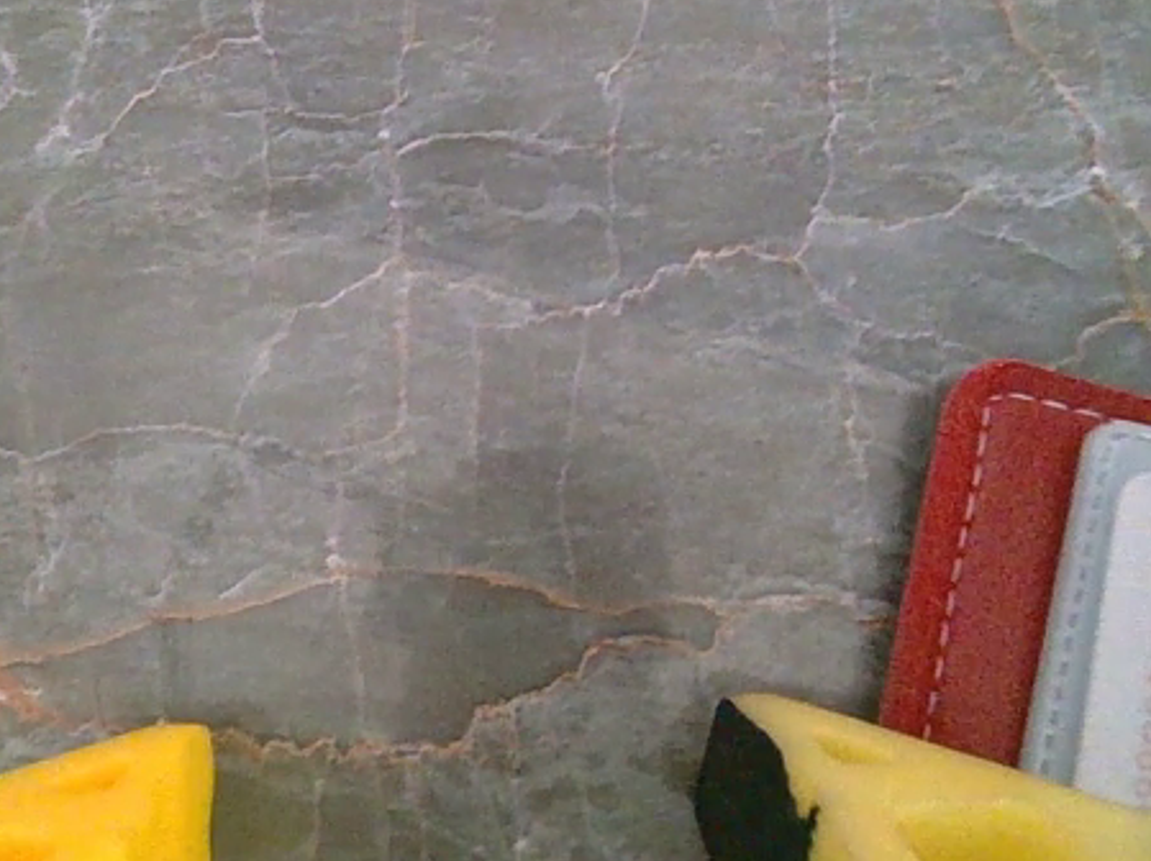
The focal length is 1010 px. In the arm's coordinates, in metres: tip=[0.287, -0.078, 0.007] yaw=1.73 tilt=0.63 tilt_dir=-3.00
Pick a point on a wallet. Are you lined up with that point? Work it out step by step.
Wallet: at (962, 559)
Going straight down, the gripper lands at: (469, 751)
Gap right in the picture ~ 0.046 m
Gap up in the picture ~ 0.017 m
Picture right, in the arm's axes = (cos(yaw), sin(yaw)) = (cos(1.73), sin(1.73)) = (-0.159, 0.987)
Picture up, in the arm's axes = (-sin(yaw), cos(yaw)) = (-0.987, -0.159)
Move = gap right * picture right + gap up * picture up = 0.046 * (-0.159, 0.987) + 0.017 * (-0.987, -0.159) = (-0.024, 0.043) m
Target = tip + move = (0.287, -0.078) + (-0.024, 0.043) = (0.263, -0.035) m
Length of the move = sqrt((-0.024)**2 + 0.043**2) = 0.049 m
Lined up (within 0.02 m)? 0.049 >= 0.02, so no
